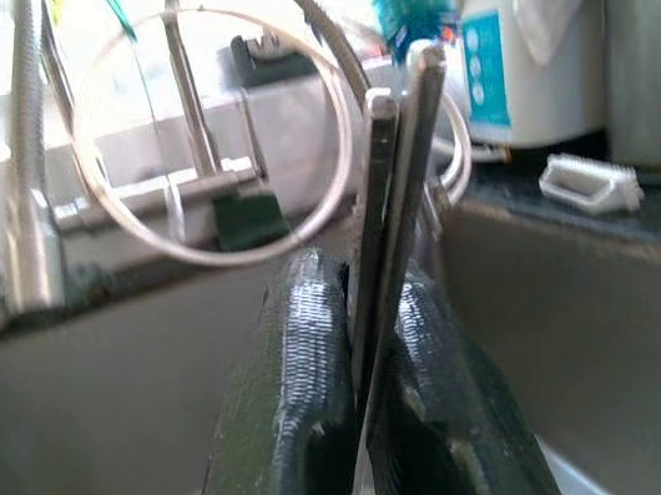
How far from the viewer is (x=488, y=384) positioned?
62mm

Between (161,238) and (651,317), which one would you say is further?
(161,238)

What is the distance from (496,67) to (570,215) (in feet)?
0.517

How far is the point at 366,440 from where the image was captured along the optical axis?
0.072 m

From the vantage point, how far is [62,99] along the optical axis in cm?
37.7

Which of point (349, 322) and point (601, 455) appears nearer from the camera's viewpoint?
point (349, 322)

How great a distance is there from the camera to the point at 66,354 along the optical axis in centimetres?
39.2

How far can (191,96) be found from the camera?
411 mm

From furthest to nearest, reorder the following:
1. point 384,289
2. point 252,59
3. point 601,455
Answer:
point 252,59
point 601,455
point 384,289

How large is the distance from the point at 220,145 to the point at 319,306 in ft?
1.339

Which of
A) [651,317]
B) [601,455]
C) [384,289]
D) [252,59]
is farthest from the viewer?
[252,59]

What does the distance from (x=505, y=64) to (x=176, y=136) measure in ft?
0.971

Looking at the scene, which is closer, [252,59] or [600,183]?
[600,183]

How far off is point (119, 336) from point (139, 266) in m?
0.065

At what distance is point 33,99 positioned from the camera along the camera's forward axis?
22.4 cm

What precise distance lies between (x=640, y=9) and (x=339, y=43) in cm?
21.7

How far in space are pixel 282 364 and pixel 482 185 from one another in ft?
1.409

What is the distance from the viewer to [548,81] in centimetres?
42.2

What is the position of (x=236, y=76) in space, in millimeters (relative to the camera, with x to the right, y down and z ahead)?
(-97, -174, 494)

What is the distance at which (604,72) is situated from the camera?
1.297 ft

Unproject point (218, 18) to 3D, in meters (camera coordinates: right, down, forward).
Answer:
(-0.092, -0.188, 0.394)

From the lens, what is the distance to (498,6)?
1.357 feet

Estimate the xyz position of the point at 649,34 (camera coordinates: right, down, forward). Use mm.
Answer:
(226, -152, 354)
